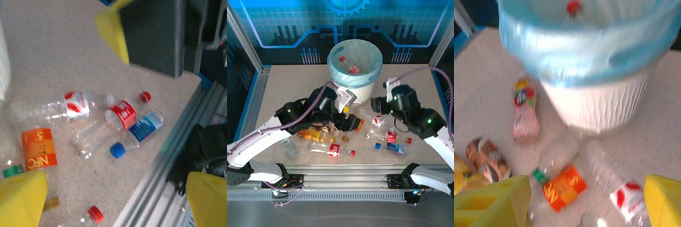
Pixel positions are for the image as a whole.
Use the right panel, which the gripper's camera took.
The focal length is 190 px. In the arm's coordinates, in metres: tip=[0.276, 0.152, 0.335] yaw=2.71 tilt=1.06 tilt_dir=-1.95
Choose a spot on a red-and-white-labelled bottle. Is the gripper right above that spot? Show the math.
Red-and-white-labelled bottle: at (627, 199)
Spot straight below the gripper: (602, 225)
Gap right in the picture ~ 0.047 m
Gap up in the picture ~ 0.035 m
Picture right, in the arm's axes = (cos(yaw), sin(yaw)) = (cos(2.71), sin(2.71)) = (-0.908, 0.418)
Picture up, in the arm's axes = (-sin(yaw), cos(yaw)) = (-0.418, -0.908)
Move = gap right * picture right + gap up * picture up = 0.047 * (-0.908, 0.418) + 0.035 * (-0.418, -0.908) = (-0.057, -0.012) m
Target = tip + move = (0.276, 0.152) + (-0.057, -0.012) = (0.219, 0.140) m
Distance to move = sqrt((-0.057)**2 + (-0.012)**2) = 0.058 m
Lined up (within 0.02 m)? 0.058 >= 0.02, so no
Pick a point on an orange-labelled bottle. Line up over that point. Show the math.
Orange-labelled bottle: at (564, 186)
Spot straight below the gripper: (602, 225)
Gap right in the picture ~ -0.066 m
Gap up in the picture ~ 0.059 m
Picture right, in the arm's axes = (cos(yaw), sin(yaw)) = (cos(2.71), sin(2.71)) = (-0.908, 0.418)
Picture up, in the arm's axes = (-sin(yaw), cos(yaw)) = (-0.418, -0.908)
Move = gap right * picture right + gap up * picture up = -0.066 * (-0.908, 0.418) + 0.059 * (-0.418, -0.908) = (0.035, -0.081) m
Target = tip + move = (0.276, 0.152) + (0.035, -0.081) = (0.311, 0.071) m
Distance to move = sqrt(0.035**2 + (-0.081)**2) = 0.088 m
Lined up before the move (within 0.02 m)? 0.088 >= 0.02, so no
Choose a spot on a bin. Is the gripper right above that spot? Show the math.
Bin: at (592, 71)
Spot straight below the gripper: (602, 225)
Gap right in the picture ~ 0.004 m
Gap up in the picture ~ 0.152 m
Picture right, in the arm's axes = (cos(yaw), sin(yaw)) = (cos(2.71), sin(2.71)) = (-0.908, 0.418)
Picture up, in the arm's axes = (-sin(yaw), cos(yaw)) = (-0.418, -0.908)
Move = gap right * picture right + gap up * picture up = 0.004 * (-0.908, 0.418) + 0.152 * (-0.418, -0.908) = (-0.067, -0.136) m
Target = tip + move = (0.276, 0.152) + (-0.067, -0.136) = (0.209, 0.016) m
Distance to move = sqrt((-0.067)**2 + (-0.136)**2) = 0.152 m
Lined up (within 0.02 m)? 0.152 >= 0.02, so no
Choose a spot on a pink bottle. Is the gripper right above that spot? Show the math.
Pink bottle: at (524, 111)
Spot straight below the gripper: (602, 225)
Gap right in the picture ~ -0.173 m
Gap up in the picture ~ 0.236 m
Picture right, in the arm's axes = (cos(yaw), sin(yaw)) = (cos(2.71), sin(2.71)) = (-0.908, 0.418)
Picture up, in the arm's axes = (-sin(yaw), cos(yaw)) = (-0.418, -0.908)
Move = gap right * picture right + gap up * picture up = -0.173 * (-0.908, 0.418) + 0.236 * (-0.418, -0.908) = (0.058, -0.287) m
Target = tip + move = (0.276, 0.152) + (0.058, -0.287) = (0.334, -0.135) m
Distance to move = sqrt(0.058**2 + (-0.287)**2) = 0.293 m
Lined up (within 0.02 m)? 0.293 >= 0.02, so no
